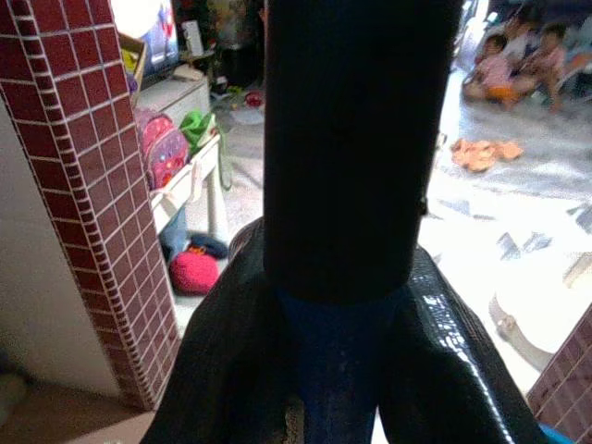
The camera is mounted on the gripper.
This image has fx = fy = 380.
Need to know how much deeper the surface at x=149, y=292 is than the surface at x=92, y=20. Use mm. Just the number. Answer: 263
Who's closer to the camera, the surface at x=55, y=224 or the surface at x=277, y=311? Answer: surface at x=277, y=311
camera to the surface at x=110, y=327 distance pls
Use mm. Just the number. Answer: 700
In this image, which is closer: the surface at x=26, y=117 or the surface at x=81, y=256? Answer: surface at x=26, y=117
